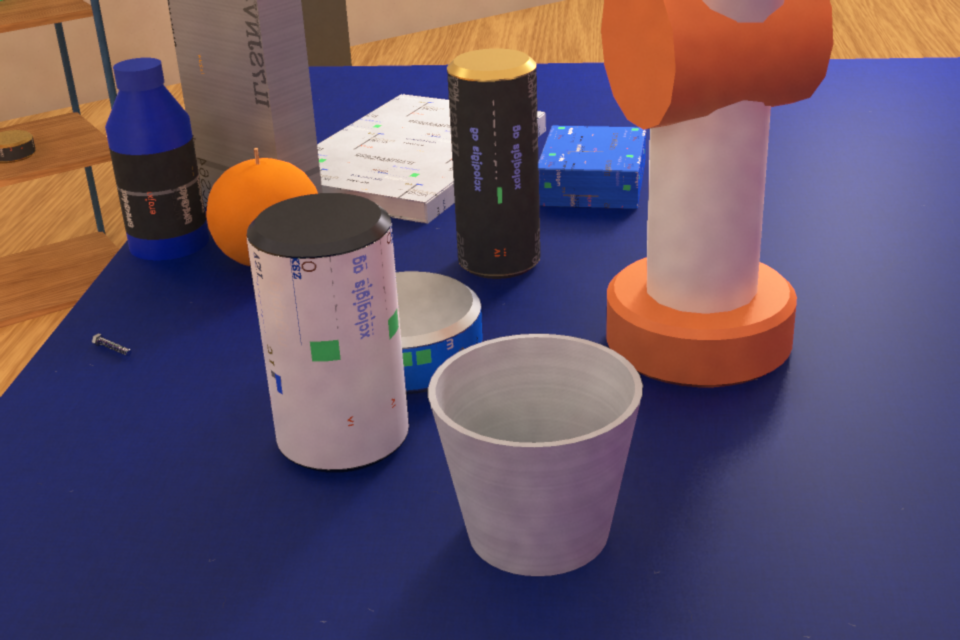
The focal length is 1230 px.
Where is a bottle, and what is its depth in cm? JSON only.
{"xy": [155, 165], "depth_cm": 78.4}
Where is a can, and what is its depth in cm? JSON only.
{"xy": [330, 329], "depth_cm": 55.2}
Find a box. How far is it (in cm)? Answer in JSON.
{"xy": [592, 167], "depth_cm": 85.0}
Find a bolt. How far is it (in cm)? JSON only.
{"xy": [109, 344], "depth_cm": 70.8}
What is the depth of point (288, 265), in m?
0.538
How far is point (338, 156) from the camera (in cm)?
92.6
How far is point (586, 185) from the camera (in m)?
0.852
